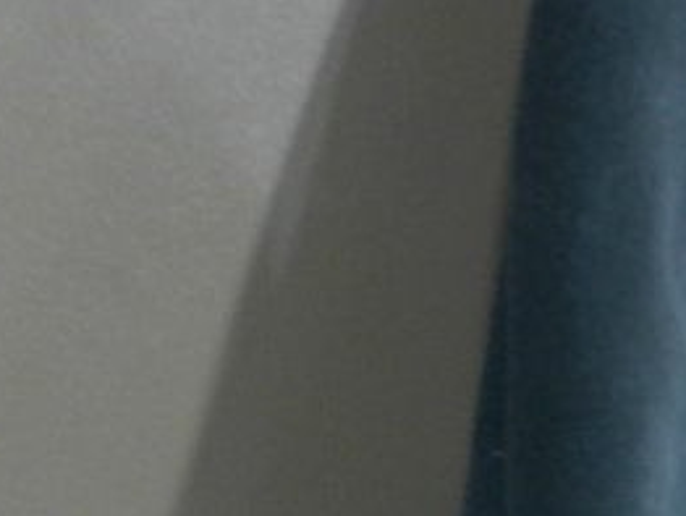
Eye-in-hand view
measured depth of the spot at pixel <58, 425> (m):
0.142
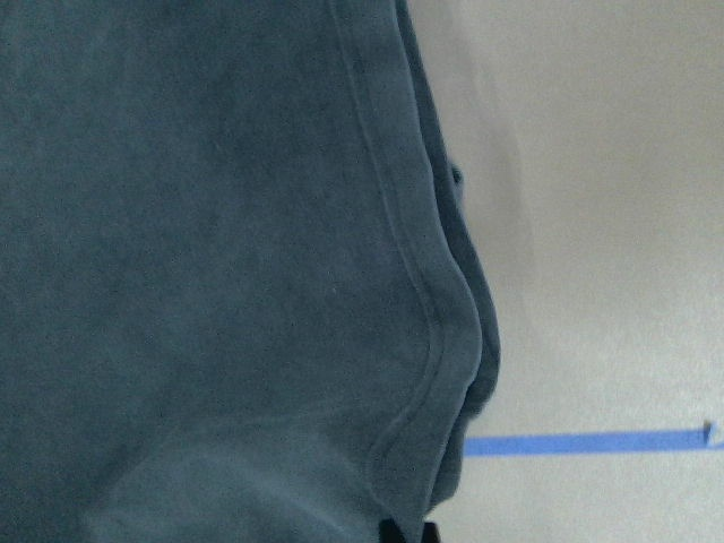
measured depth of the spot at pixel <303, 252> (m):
0.230
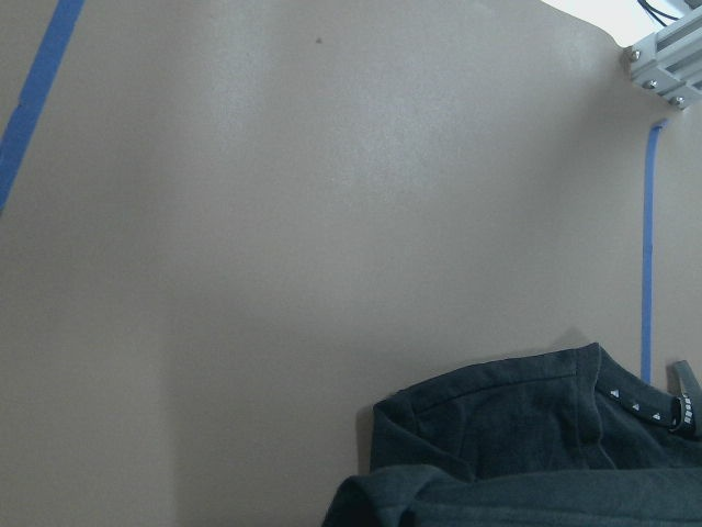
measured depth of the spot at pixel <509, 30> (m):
0.360
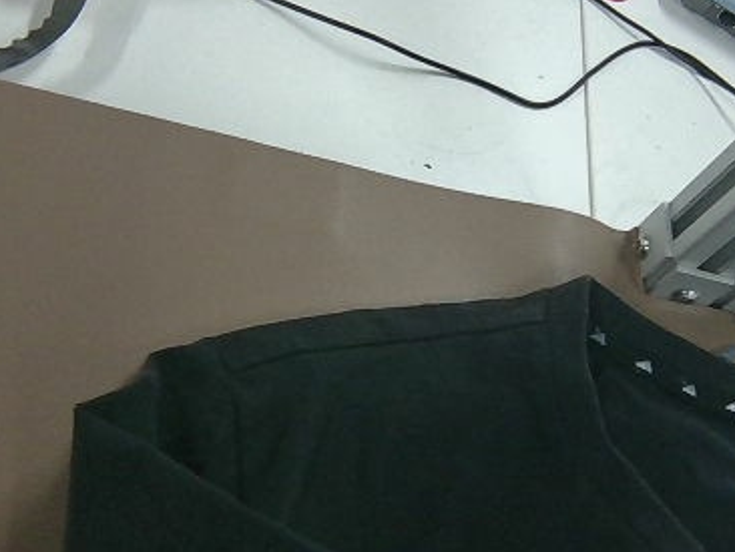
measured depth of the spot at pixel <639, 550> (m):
0.313
